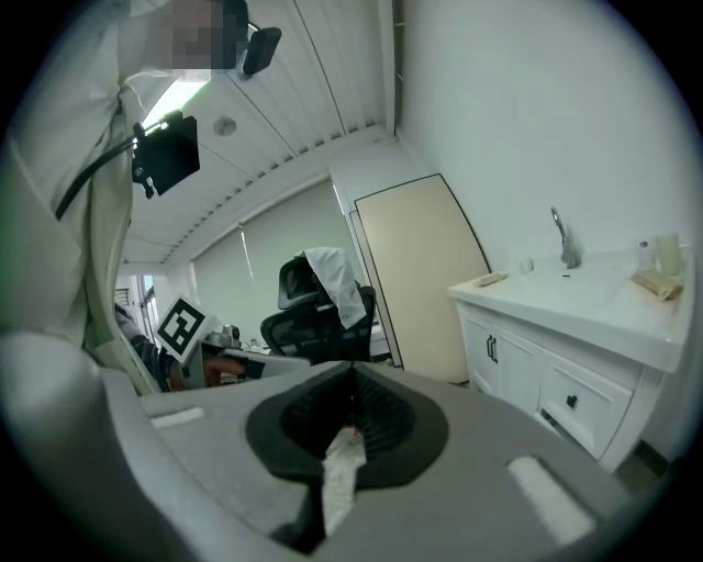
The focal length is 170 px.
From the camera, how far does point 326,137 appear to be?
1.891 meters

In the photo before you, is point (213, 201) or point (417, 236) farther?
point (213, 201)

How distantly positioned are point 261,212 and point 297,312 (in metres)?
2.689

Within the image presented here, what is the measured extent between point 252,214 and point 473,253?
3.109 metres

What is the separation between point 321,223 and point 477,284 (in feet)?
6.543

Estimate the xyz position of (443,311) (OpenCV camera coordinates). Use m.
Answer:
(0.691, 0.244, 1.166)

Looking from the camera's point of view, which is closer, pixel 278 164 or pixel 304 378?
pixel 304 378

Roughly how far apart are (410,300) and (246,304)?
8.203ft

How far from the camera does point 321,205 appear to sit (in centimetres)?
225.5

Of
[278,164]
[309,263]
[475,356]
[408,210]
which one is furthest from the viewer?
[278,164]

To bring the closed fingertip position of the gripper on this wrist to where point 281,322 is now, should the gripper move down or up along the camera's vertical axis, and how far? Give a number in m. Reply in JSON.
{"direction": "down", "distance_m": 0.103}

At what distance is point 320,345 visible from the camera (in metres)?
0.679

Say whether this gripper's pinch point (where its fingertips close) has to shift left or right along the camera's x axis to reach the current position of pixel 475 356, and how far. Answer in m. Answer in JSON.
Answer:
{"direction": "right", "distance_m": 0.704}

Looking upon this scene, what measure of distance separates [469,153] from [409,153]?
44.88 inches

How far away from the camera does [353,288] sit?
2.054 ft

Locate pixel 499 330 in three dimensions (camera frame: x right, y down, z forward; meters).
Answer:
(0.576, 0.203, 0.512)

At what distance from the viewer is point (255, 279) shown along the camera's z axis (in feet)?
7.995

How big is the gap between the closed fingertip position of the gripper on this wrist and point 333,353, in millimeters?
686

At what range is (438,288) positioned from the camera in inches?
47.47

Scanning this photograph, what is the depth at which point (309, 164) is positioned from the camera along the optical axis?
2.108 m

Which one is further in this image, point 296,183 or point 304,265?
point 296,183

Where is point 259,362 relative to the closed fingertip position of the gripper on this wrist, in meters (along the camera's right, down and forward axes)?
(-0.095, 0.038, 0.050)

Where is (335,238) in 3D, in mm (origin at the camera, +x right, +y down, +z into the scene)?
(-227, -535, 2138)

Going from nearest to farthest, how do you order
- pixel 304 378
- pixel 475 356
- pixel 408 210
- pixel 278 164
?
pixel 304 378 < pixel 475 356 < pixel 408 210 < pixel 278 164

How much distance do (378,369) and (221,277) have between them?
11.850ft

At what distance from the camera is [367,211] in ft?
4.910

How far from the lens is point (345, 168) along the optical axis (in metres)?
2.009
